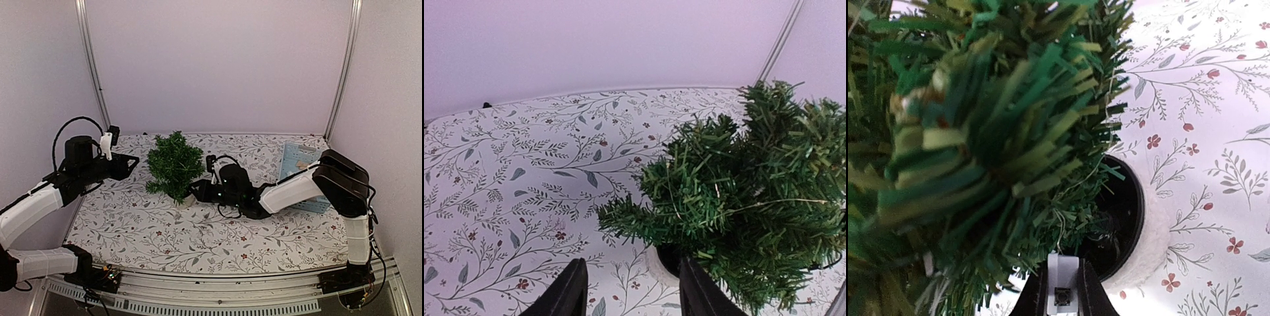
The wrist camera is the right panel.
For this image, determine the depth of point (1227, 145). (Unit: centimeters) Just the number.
15
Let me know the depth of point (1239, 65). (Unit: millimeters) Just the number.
170
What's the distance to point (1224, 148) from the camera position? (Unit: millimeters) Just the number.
155
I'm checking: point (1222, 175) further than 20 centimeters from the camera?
no
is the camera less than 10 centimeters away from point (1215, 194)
no
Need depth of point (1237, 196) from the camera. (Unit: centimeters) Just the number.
13
